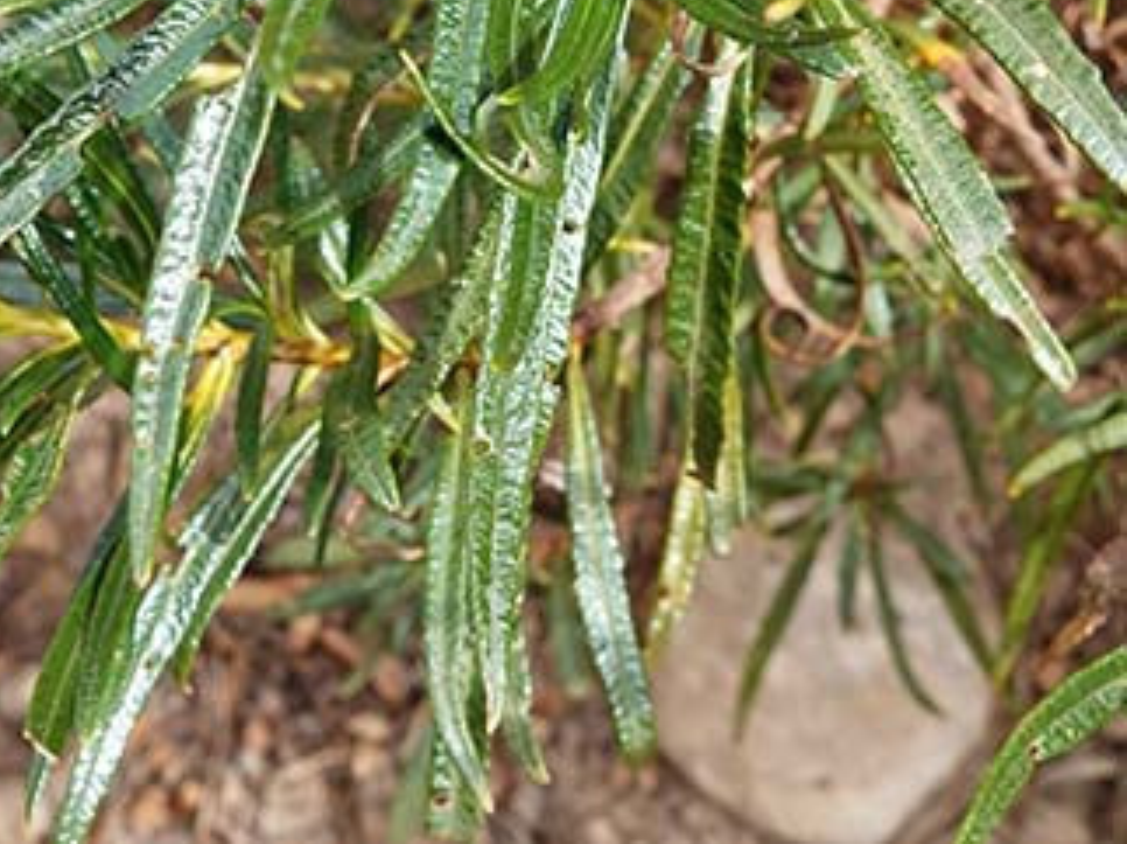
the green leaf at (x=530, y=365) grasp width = 1 cm.
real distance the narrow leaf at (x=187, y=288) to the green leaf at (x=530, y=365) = 6 cm.
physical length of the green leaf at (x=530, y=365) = 11 cm.
